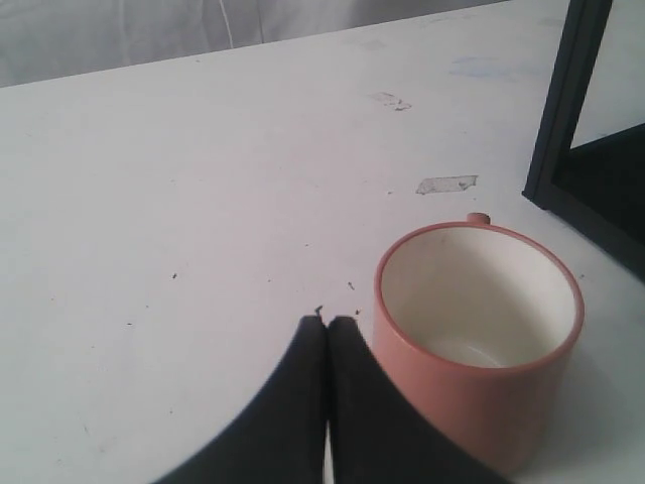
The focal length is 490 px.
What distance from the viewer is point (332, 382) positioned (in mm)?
89

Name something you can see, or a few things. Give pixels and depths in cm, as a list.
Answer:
- pink mug (479,334): 27.4 cm

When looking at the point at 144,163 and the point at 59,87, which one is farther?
the point at 59,87

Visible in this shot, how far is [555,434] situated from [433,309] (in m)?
0.080

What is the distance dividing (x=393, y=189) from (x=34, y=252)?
28.1 centimetres

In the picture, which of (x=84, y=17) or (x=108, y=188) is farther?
(x=84, y=17)

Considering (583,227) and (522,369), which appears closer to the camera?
(522,369)

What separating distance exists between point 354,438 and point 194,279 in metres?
0.287

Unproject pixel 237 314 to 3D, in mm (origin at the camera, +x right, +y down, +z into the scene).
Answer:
(-53, 60, 314)

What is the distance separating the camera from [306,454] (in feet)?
0.212

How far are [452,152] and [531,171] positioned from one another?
0.279 feet

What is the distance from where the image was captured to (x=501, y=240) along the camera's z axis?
228 mm

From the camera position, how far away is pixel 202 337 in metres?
0.302

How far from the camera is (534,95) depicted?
526 mm

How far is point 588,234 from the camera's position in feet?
1.120

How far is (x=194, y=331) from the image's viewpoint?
0.306 metres

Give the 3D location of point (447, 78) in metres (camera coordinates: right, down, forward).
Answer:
(0.146, -0.163, 0.573)

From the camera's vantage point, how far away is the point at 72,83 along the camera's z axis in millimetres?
636
